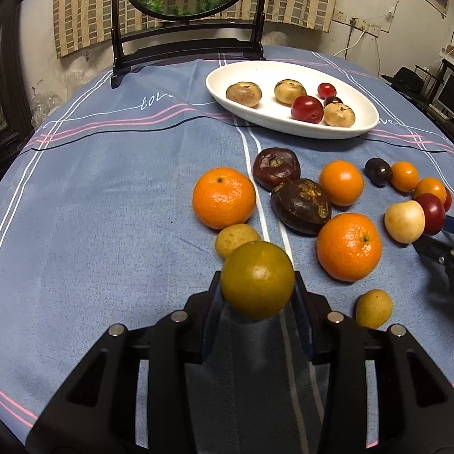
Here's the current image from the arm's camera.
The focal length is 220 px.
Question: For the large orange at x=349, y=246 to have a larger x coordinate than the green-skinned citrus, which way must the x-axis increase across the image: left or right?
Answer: right

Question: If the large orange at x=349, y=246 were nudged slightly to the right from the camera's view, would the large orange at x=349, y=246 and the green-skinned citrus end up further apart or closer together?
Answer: further apart

